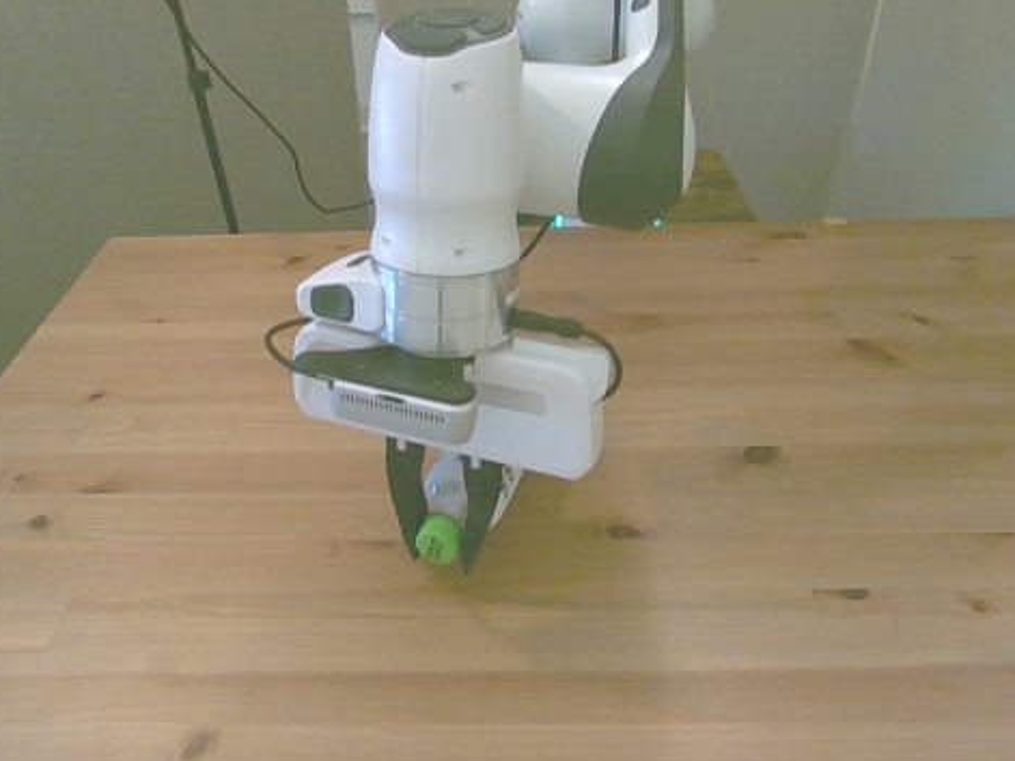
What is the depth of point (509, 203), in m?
0.453
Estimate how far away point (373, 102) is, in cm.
43.9
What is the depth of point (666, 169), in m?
0.483
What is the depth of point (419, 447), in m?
0.544
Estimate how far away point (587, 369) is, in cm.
47.7
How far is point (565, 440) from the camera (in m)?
0.482
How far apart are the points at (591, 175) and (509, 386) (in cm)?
13.2
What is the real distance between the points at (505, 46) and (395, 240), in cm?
11.7
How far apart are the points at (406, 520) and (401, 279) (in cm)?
19.3
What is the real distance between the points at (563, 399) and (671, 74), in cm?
20.4
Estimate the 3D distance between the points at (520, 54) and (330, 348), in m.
0.217
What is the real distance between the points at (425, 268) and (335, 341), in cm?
10.4
